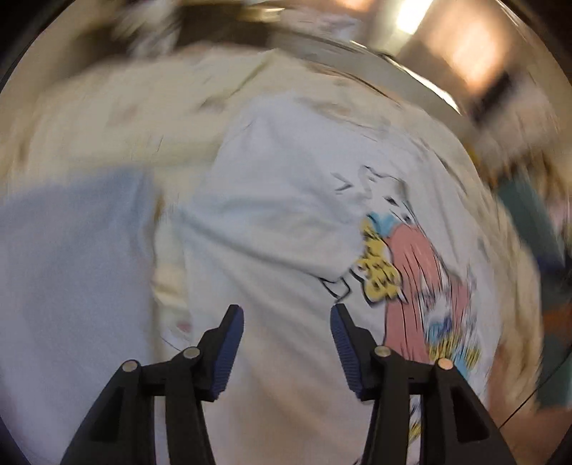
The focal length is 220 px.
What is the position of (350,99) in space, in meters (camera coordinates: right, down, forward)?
(0.142, -0.332, 0.403)

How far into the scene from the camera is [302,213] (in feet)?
0.77

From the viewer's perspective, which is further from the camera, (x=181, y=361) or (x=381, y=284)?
(x=381, y=284)

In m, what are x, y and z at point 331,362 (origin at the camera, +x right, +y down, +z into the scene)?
(0.041, 0.109, 0.184)

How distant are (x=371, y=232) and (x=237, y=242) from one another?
0.16 metres

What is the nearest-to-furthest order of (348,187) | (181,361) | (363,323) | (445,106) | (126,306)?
(181,361) < (126,306) < (363,323) < (348,187) < (445,106)

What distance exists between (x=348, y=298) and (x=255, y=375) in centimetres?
11.4

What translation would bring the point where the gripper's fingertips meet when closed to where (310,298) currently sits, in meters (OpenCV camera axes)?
(0.022, 0.013, 0.068)

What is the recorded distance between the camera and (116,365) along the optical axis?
0.421ft

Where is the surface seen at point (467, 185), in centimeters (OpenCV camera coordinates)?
(49.7, -16.9, 43.9)

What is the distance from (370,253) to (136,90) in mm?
475

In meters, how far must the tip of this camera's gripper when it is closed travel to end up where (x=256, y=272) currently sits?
0.07

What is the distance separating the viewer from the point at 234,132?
263 millimetres

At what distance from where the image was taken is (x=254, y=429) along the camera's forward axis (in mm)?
146

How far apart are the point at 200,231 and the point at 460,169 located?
66.3cm

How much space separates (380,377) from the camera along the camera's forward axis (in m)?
0.06

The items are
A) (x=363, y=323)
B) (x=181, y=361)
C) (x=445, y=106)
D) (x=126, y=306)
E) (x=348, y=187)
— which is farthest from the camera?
(x=445, y=106)

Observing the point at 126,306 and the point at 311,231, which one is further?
the point at 311,231

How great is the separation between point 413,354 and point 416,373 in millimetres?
199

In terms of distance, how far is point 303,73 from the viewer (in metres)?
0.38

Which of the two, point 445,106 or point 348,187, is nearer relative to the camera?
point 348,187

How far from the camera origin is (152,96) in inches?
10.07

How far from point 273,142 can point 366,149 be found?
165 millimetres

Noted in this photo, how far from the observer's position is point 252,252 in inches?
7.87

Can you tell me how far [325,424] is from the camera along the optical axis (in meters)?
0.16

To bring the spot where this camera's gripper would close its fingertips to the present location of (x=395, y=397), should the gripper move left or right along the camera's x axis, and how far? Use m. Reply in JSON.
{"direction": "right", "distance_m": 0.032}

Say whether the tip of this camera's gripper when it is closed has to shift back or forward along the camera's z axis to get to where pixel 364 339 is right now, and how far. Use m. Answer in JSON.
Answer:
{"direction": "back", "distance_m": 0.051}
